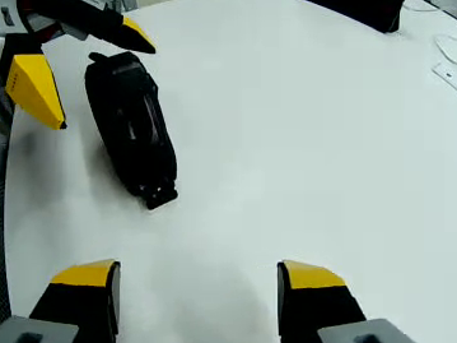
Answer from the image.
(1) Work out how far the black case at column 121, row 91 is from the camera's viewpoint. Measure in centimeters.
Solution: 16.3cm
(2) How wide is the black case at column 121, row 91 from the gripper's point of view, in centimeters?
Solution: 4.3cm
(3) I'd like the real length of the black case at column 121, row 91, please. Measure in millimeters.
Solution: 109mm
